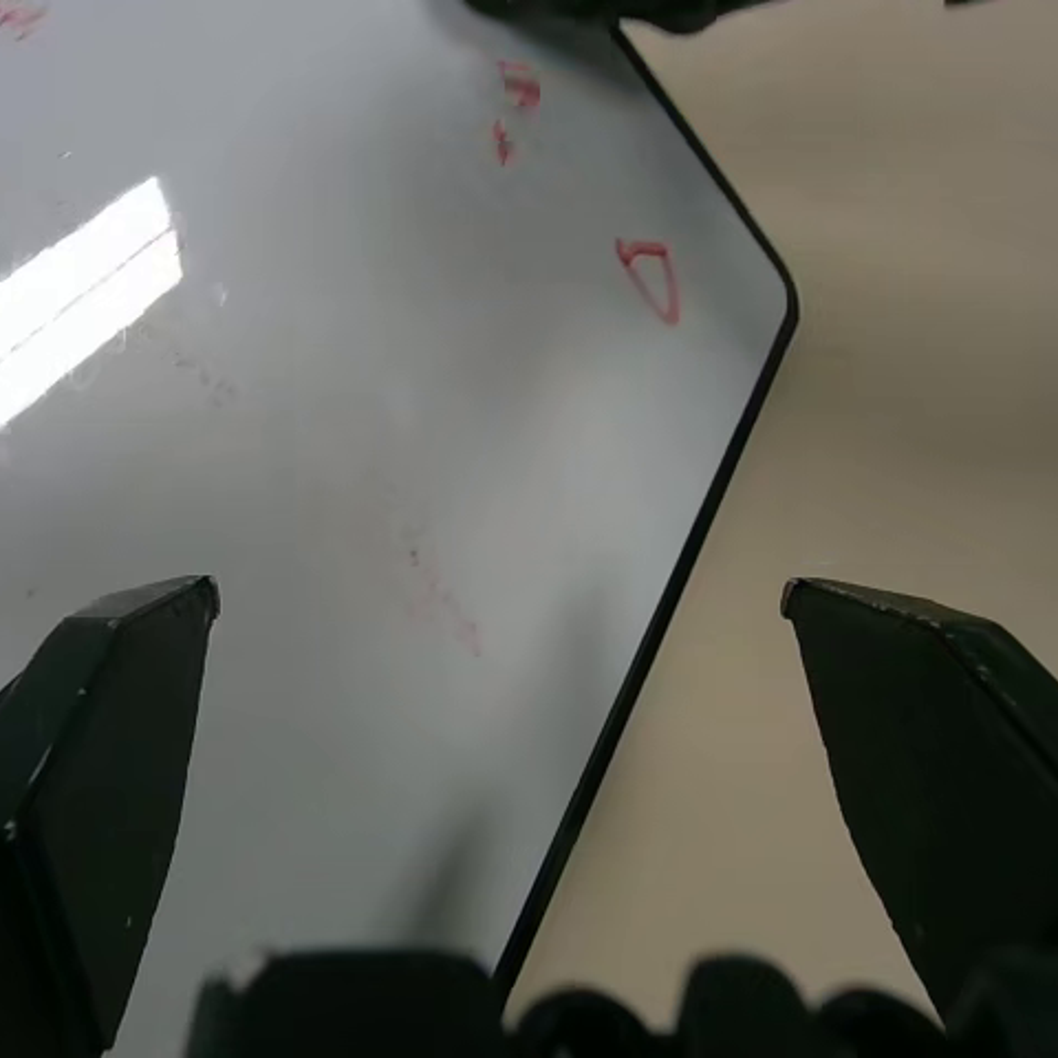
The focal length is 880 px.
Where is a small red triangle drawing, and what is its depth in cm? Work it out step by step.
Position in the image: (627, 252)
Edges: (636, 241), (679, 316)
Span in the image = √((679 - 636)² + (316 - 241)²) = 86 px
Physical span ≈ 2.1 cm
Distance = focal length × physical span / span in the image = 880 × 2.1 / 86 = 21.5 cm
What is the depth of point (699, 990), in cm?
6.1
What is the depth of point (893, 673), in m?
0.083
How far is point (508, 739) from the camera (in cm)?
16.7
